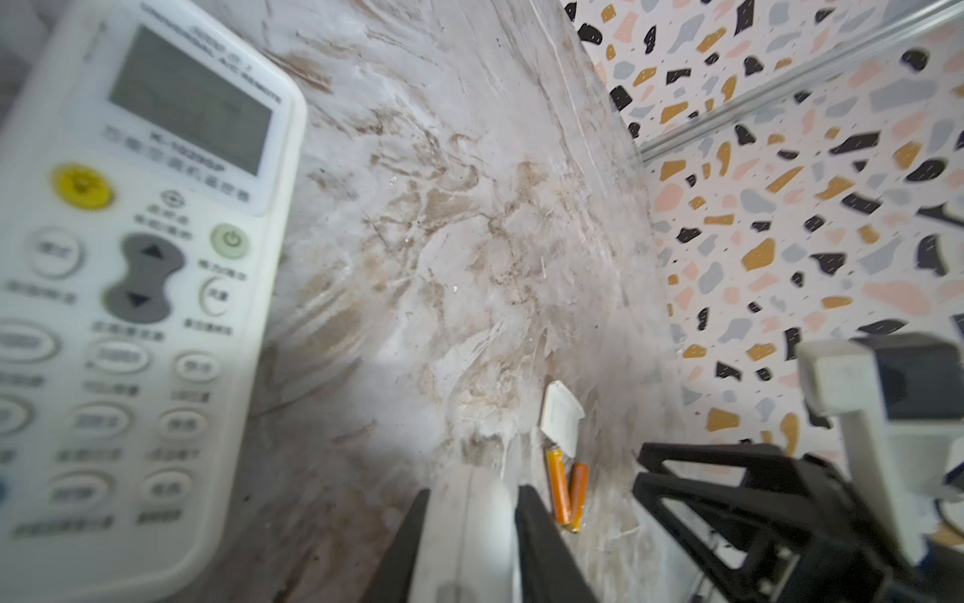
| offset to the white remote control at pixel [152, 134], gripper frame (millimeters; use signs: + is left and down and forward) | [73, -88, 27] |
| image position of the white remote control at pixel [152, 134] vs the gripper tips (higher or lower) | higher |
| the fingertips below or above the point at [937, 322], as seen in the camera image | below |
